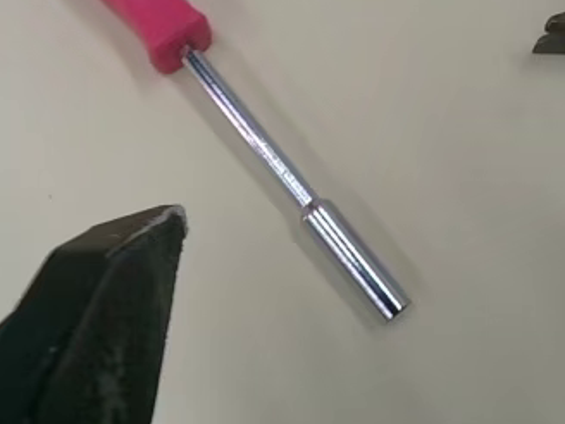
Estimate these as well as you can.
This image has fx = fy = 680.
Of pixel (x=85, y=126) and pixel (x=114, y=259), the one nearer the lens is pixel (x=114, y=259).
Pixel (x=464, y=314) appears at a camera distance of 0.173 m.
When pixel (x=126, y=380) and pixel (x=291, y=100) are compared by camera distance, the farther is pixel (x=291, y=100).
